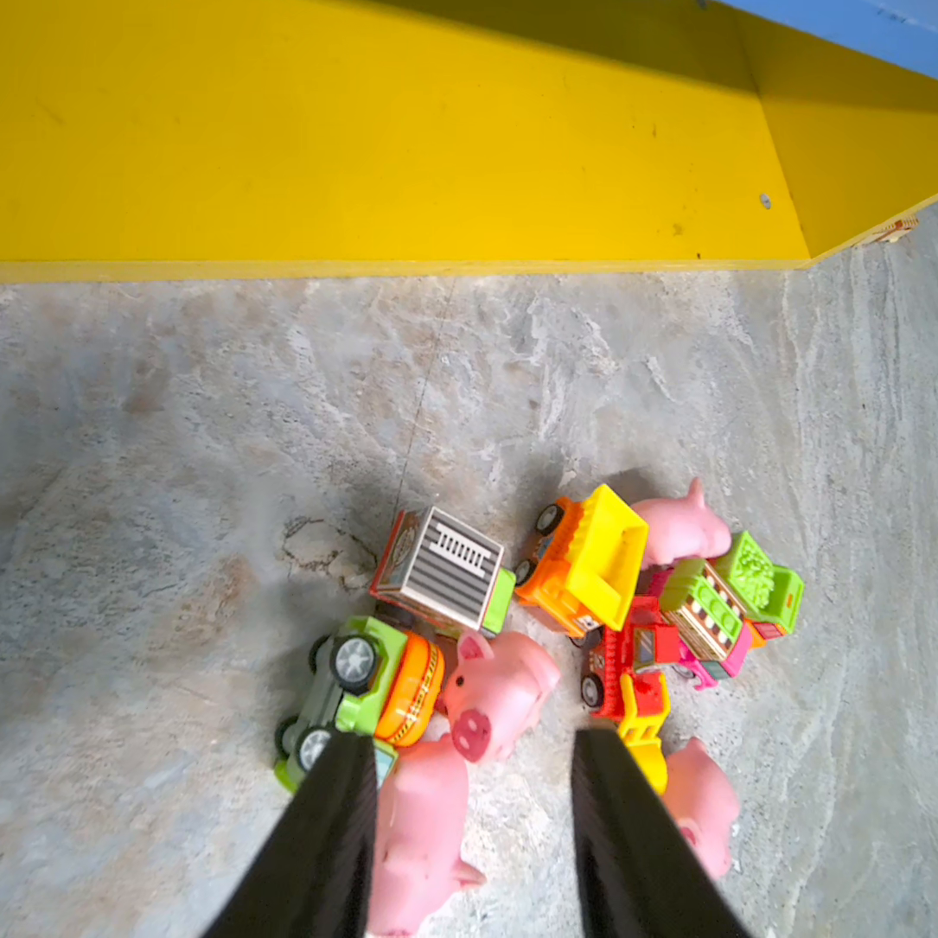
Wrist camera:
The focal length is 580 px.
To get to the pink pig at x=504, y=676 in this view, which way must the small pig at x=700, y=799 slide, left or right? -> left
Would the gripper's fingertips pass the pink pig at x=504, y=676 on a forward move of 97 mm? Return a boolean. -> True
